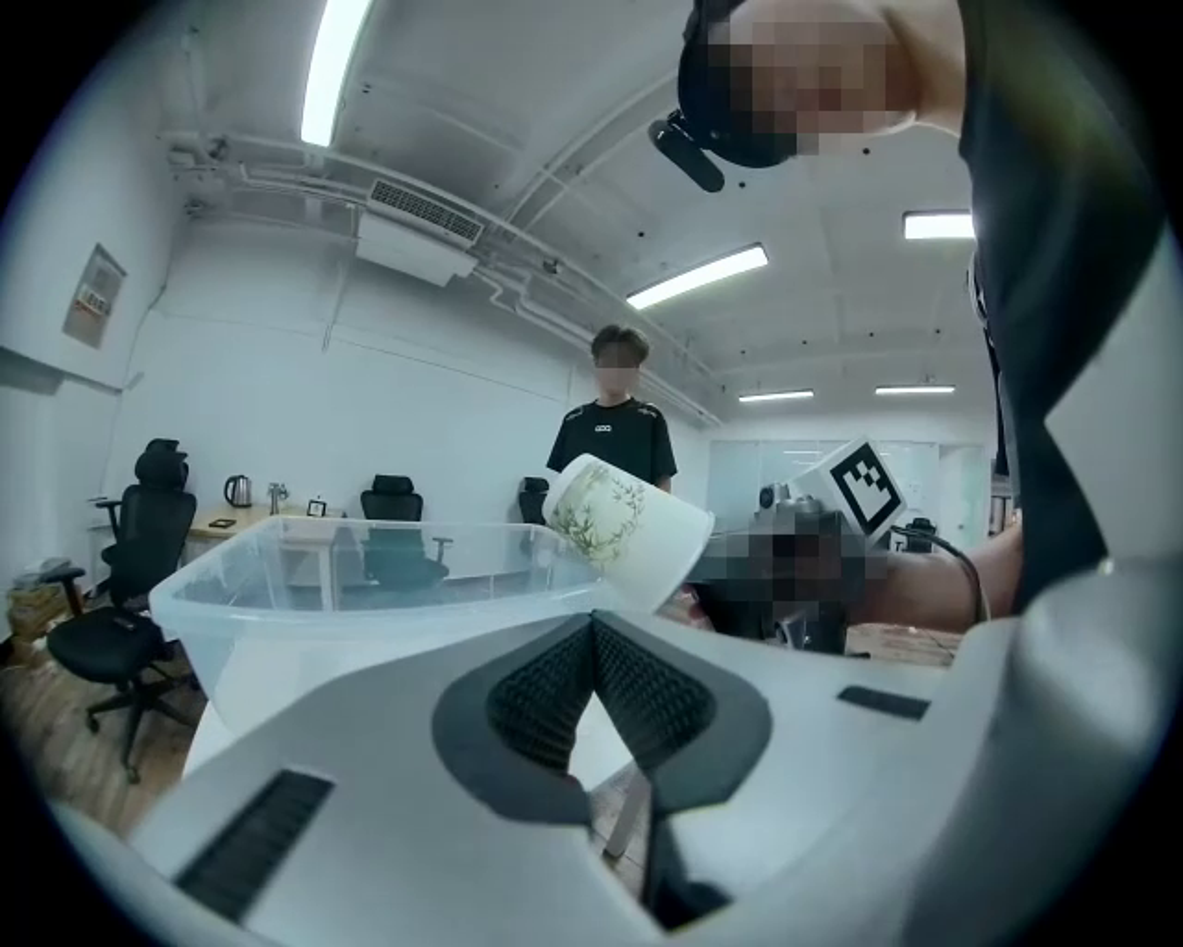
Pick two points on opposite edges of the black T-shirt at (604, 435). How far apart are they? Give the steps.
Actual size ≈ 45.9 cm
Opposite edges: (561, 430), (669, 444)
Size in pixels = √((669 - 561)² + (444 - 430)²) = 109 px
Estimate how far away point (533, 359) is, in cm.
308.6
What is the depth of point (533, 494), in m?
2.948
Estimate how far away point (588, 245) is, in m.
2.448
